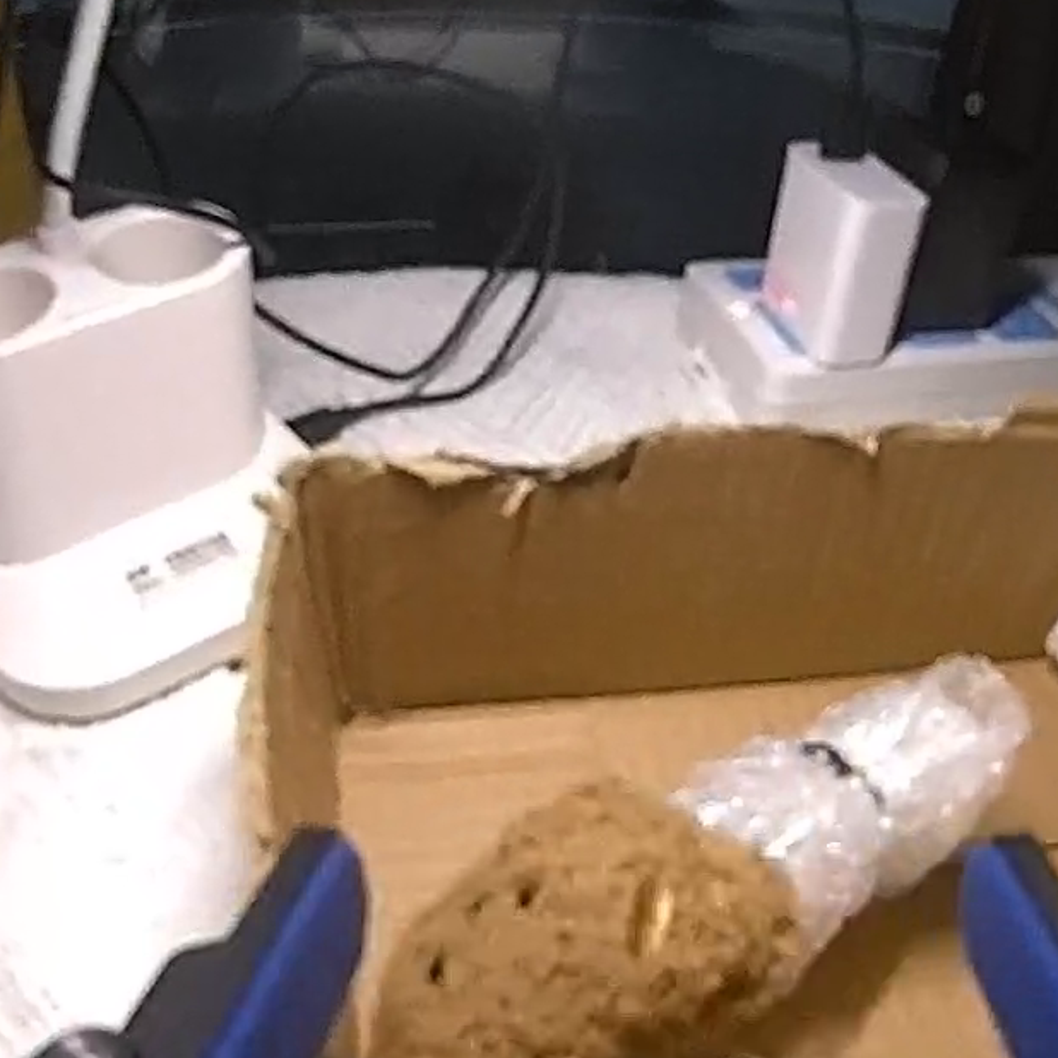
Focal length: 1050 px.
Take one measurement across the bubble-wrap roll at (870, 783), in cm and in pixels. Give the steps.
True span ≈ 3.5 cm
Edge pixels: (822, 713), (929, 870)
Span in pixels = sqrt((929 - 822)^2 + (870 - 713)^2) = 190 px
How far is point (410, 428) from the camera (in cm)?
30.2
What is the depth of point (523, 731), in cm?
22.1
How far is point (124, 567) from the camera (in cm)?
22.7
